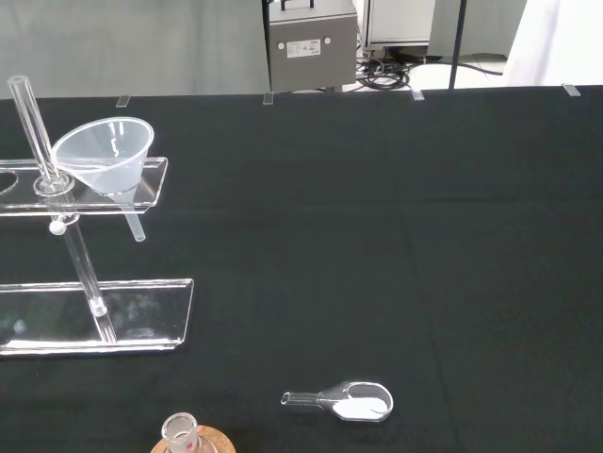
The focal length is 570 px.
Looking at the picture, what's the actual width of the funnel?
About 7.6 cm, judging by the image.
Depth to the funnel, please.
52.7 cm, roughly.
